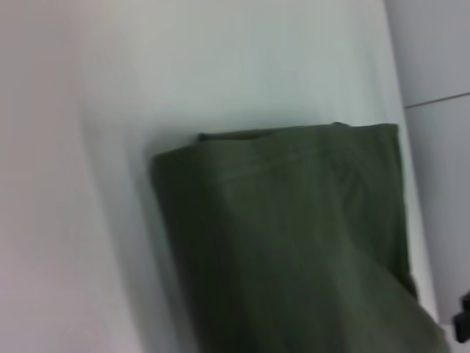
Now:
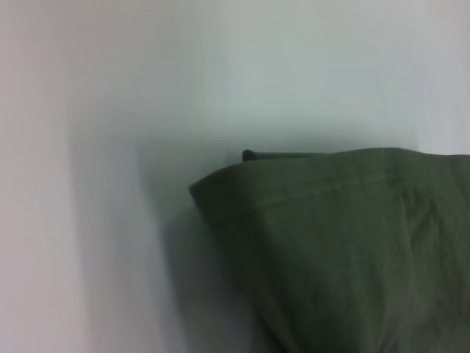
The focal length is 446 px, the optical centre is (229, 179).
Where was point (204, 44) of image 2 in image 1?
out of view
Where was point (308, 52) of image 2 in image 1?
out of view
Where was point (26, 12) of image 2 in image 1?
out of view
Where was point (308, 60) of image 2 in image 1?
out of view
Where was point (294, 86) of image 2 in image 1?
out of view
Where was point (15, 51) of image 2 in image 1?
out of view
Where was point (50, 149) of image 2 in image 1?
out of view
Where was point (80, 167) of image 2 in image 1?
out of view
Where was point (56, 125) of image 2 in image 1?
out of view
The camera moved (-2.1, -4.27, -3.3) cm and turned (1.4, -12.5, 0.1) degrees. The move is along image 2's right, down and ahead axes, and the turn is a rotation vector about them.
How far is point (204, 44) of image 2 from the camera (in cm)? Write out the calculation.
In image 1: out of view, so can't triangulate
Depth ≈ 22.4 cm
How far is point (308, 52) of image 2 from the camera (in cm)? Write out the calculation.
In image 1: out of view, so can't triangulate
Depth ≈ 29.1 cm
